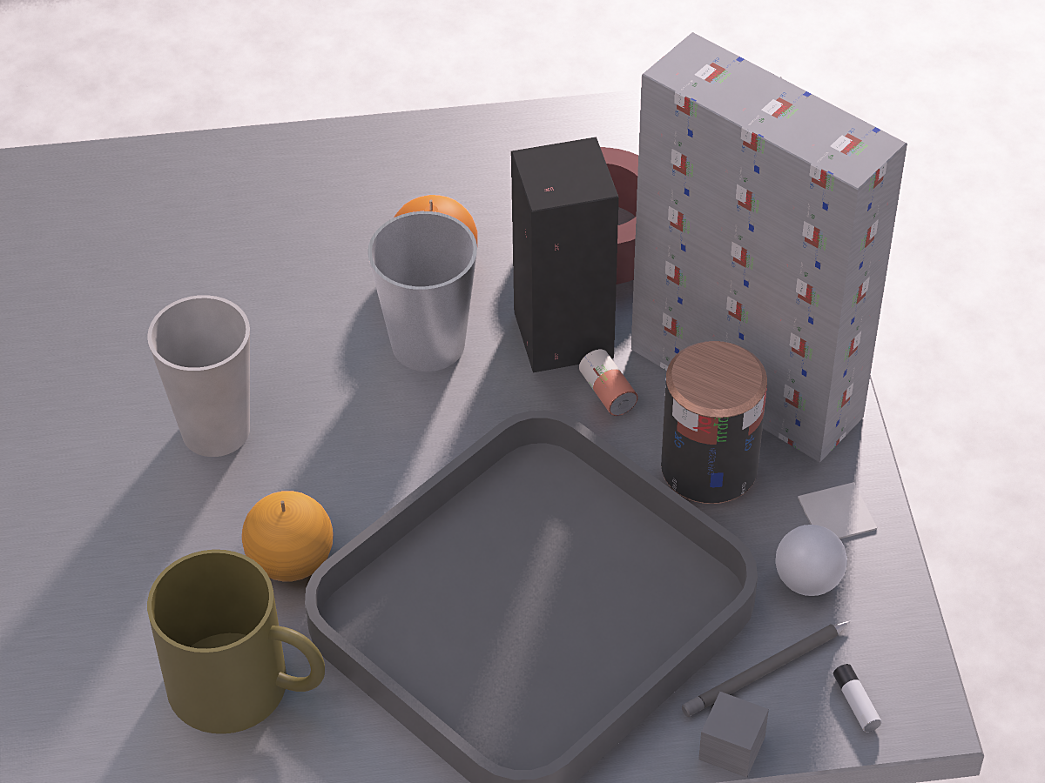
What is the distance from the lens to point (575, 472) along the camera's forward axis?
174.5 centimetres

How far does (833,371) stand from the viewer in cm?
167.3

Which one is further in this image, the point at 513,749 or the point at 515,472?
the point at 515,472

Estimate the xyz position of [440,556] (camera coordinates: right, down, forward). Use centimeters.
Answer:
(-6.1, 12.3, 169.5)

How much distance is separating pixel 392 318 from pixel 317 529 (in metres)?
0.205

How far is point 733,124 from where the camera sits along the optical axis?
157.6cm

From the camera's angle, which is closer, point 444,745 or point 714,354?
point 444,745

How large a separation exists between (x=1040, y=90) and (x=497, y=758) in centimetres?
192.5

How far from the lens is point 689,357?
1678 millimetres

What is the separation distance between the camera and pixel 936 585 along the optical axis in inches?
104.88

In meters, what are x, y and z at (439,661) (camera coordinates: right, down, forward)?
(-0.060, 0.194, 1.634)

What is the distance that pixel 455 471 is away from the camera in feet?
5.614

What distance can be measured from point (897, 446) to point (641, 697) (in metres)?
1.289

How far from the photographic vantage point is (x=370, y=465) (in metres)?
1.756

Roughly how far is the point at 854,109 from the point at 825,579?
1666 millimetres

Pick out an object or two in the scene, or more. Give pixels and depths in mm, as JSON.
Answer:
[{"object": "cup", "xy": [424, 311], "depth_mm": 1750}, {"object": "battery", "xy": [857, 698], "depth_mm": 1597}]

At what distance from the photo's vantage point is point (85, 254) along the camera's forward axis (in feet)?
6.256

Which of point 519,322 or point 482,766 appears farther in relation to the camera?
point 519,322
